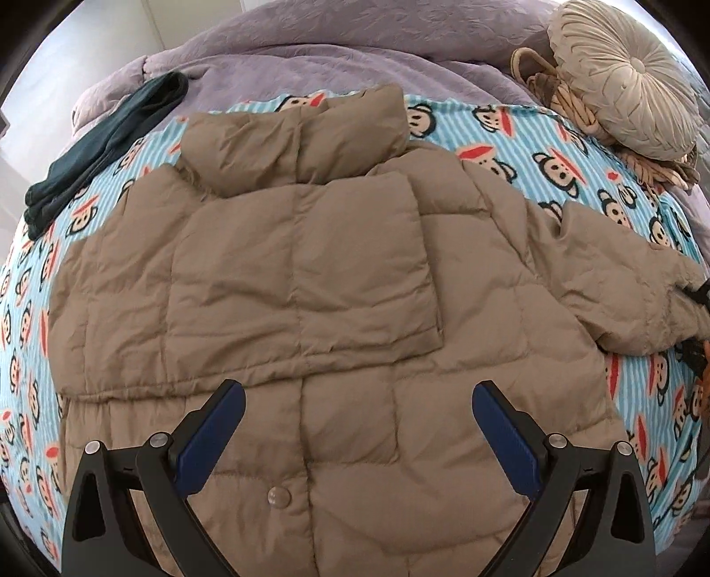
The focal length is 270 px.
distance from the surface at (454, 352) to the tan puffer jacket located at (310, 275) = 10.9 cm
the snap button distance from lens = 13.5 cm
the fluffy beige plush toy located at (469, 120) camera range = not found
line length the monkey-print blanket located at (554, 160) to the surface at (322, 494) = 45.7 cm
